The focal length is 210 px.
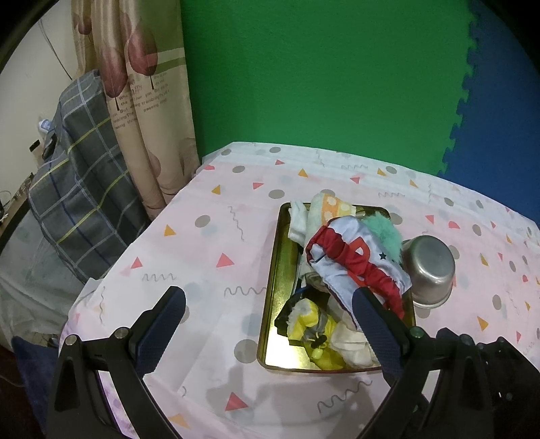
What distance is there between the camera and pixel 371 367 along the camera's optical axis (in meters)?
0.156

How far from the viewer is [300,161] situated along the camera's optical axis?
1.608ft

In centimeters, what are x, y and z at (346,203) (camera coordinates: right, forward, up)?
(10.7, 27.2, 3.6)

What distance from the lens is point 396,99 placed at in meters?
0.351

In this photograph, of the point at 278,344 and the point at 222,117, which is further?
the point at 222,117

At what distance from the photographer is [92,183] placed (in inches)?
18.79

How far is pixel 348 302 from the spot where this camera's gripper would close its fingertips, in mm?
82

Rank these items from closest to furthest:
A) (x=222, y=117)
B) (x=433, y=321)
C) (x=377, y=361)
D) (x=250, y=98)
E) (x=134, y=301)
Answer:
(x=377, y=361)
(x=433, y=321)
(x=134, y=301)
(x=250, y=98)
(x=222, y=117)

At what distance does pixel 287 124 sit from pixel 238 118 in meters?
0.156

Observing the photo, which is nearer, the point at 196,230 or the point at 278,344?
the point at 278,344

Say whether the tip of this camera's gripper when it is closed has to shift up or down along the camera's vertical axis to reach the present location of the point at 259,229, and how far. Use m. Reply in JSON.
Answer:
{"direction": "up", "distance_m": 0.035}

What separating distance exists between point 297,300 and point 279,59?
53.1cm

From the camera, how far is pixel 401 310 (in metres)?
0.156

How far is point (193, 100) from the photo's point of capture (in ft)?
1.833

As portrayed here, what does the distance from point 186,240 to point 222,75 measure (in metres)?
0.479

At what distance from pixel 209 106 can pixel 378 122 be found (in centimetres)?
49.9

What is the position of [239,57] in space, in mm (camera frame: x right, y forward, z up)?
(-77, 416, 463)

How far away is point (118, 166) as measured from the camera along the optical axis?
587 mm

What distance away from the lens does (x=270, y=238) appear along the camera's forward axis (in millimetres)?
337

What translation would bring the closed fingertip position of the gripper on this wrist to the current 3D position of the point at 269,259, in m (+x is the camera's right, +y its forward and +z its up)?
(0.002, 0.180, -0.010)

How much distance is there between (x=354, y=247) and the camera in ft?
0.646

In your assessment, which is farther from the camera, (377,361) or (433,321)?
(433,321)

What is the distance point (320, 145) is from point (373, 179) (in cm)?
18.2

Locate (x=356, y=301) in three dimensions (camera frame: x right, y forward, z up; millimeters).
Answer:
(49, 103, -40)

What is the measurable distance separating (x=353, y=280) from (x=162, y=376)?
259 mm

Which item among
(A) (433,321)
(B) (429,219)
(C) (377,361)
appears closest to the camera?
(C) (377,361)

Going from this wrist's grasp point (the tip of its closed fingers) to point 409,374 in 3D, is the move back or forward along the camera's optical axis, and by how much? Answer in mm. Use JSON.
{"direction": "back", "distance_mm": 87}
